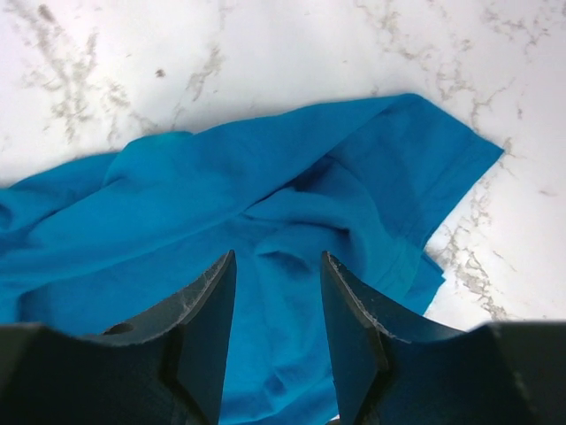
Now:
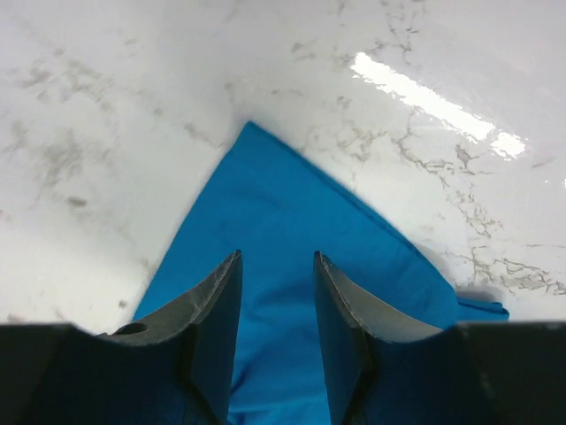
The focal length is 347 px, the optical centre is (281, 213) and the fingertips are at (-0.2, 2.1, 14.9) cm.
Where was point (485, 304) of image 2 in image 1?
[435, 263]
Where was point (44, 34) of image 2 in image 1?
out of view
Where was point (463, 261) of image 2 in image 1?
[445, 233]
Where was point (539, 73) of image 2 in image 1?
out of view
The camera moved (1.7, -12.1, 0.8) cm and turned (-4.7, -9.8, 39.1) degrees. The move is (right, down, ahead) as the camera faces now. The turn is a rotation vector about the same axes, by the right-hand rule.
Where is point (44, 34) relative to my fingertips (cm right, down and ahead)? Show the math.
In image 1: out of view, so can't triangulate
Depth by eye ≈ 17.5 cm
Right of the camera ≈ -12.1 cm
Down from the camera ≈ -9.1 cm
From the fingertips = (right, down, depth) − fingertips = (-12.1, -9.1, 17.5) − (-0.2, 2.1, 14.9) = (-11.9, -11.2, 2.6) cm
Between the fingers? no
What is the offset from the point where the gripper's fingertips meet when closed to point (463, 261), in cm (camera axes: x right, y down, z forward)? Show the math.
In image 1: (445, 233)
Lens distortion: small
Corrected for the turn = (445, 233) rotated by (4.7, 9.8, -39.1) degrees = (485, 66)
Shift in y = 66 − 261 = -195 px
Pixels from centre = 66 − 213 = -147 px
Depth = (focal length × move down − pixels from centre × move ahead) / shift = (347 × (-12.1) − (-147) × 0.8) / (-195) = (-4198.7 − (-117.6)) / (-195) = -4081.1 / (-195) = 20.9 cm
Right of the camera = (x − centre x) × depth / focal length = (463 − 281) × 20.9 / 347 = 11.0 cm
Down from the camera = (y − centre y) × depth / focal length = (261 − 213) × 20.9 / 347 = 2.9 cm
From the fingertips = (right, down, depth) − fingertips = (11.0, 2.9, 20.9) − (-0.2, 2.1, 14.9) = (11.2, 0.8, 6.0) cm
Between the fingers? no
